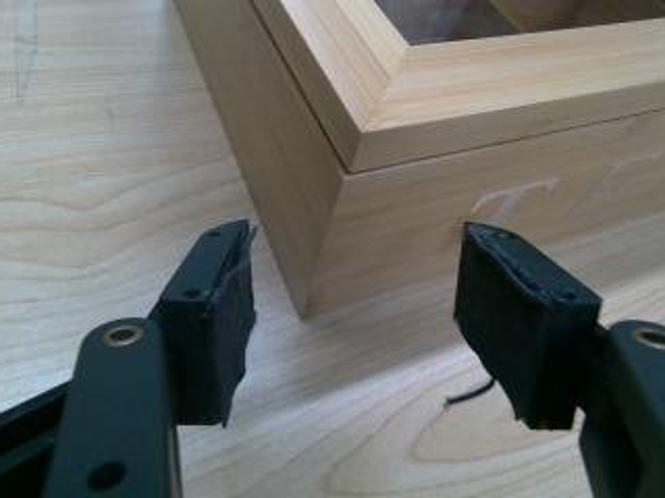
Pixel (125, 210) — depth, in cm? 16.5 cm or so.
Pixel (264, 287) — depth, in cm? 16.0 cm or so.
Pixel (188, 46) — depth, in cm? 22.3 cm or so.
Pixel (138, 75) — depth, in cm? 20.6 cm or so.
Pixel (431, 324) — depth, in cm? 16.5 cm or so.
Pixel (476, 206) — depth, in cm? 13.4 cm or so.
